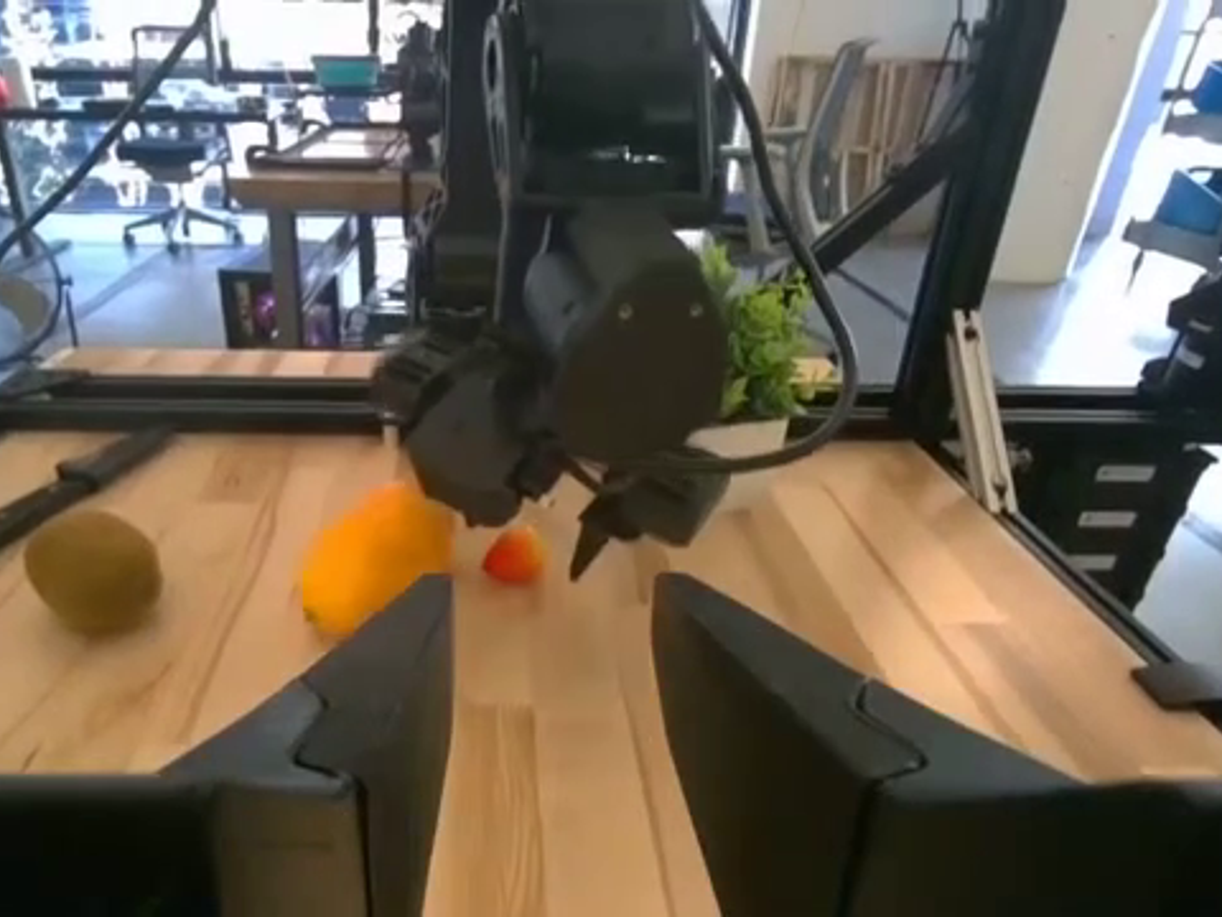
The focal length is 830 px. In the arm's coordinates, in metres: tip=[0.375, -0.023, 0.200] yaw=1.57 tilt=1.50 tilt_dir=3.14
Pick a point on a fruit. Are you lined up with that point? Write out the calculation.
Fruit: at (380, 546)
Where the gripper would land, going straight down: below the picture
Error right in the picture ≈ -0.068 m
Error up in the picture ≈ 0.284 m
Picture right, in the arm's axes = (cos(yaw), sin(yaw)) = (cos(1.57), sin(1.57)) = (0.001, 1.000)
Picture up, in the arm's axes = (-sin(yaw), cos(yaw)) = (-1.000, 0.001)
Move = error right × picture right + error up × picture up = -0.068 × (0.001, 1.000) + 0.284 × (-1.000, 0.001) = (-0.284, -0.068) m
Target = tip + move = (0.375, -0.023) + (-0.284, -0.068) = (0.091, -0.091) m
Length of the move = √((-0.284)² + (-0.068)²) = 0.292 m
Lined up (within 0.02 m)? 0.292 ≥ 0.02, so no
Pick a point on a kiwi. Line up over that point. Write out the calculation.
Kiwi: at (87, 556)
Where the gripper would land, going straight down: below the picture
Error right in the picture ≈ -0.214 m
Error up in the picture ≈ 0.265 m
Picture right, in the arm's axes = (cos(yaw), sin(yaw)) = (cos(1.57), sin(1.57)) = (0.001, 1.000)
Picture up, in the arm's axes = (-sin(yaw), cos(yaw)) = (-1.000, 0.001)
Move = error right × picture right + error up × picture up = -0.214 × (0.001, 1.000) + 0.265 × (-1.000, 0.001) = (-0.265, -0.214) m
Target = tip + move = (0.375, -0.023) + (-0.265, -0.214) = (0.110, -0.237) m
Length of the move = √((-0.265)² + (-0.214)²) = 0.341 m
Already lined up (within 0.02 m)? 0.341 ≥ 0.02, so no
